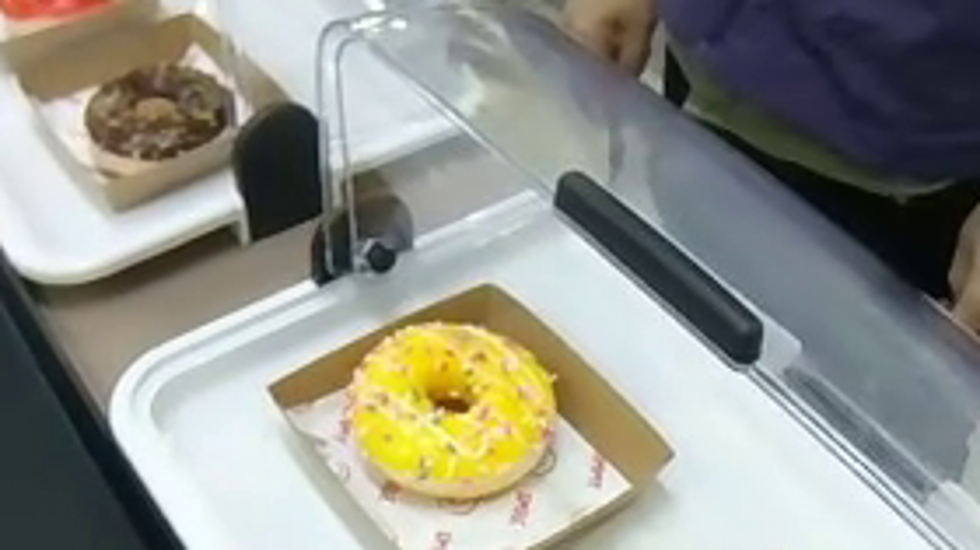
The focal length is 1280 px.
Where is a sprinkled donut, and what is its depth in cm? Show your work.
Position in the image: (449, 404)
Edges: (351, 411), (554, 411)
Span in pixels = 554 − 351 = 203 px
Actual span ≈ 9.1 cm
Distance from the camera = focal length × actual span ÷ span in pixels = 1280 × 9.1 ÷ 203 = 57.4 cm
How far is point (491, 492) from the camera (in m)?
0.56
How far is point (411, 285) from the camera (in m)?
0.66
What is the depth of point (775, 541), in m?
0.52
